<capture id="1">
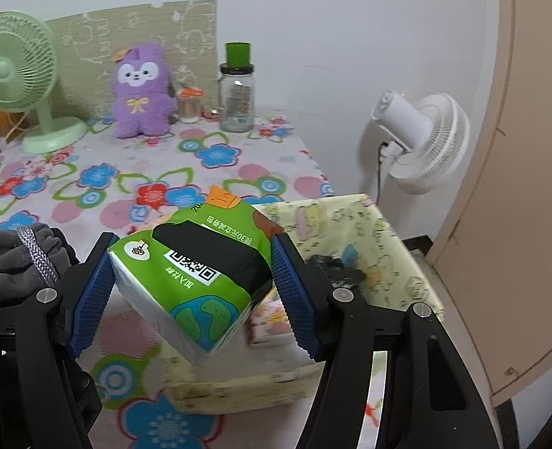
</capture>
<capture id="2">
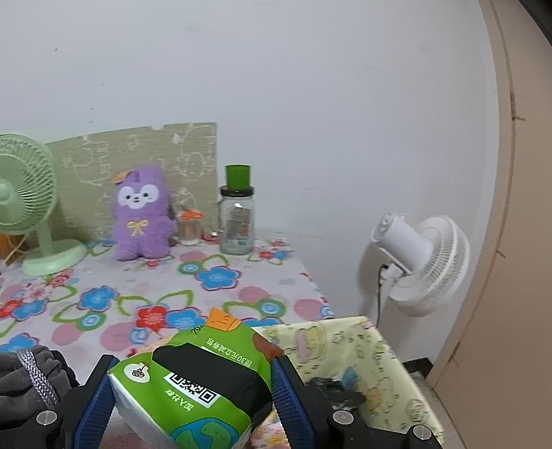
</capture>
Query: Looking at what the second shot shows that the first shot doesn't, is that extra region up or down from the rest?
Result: up
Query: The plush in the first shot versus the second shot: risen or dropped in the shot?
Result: risen
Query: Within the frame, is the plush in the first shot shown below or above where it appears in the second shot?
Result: above
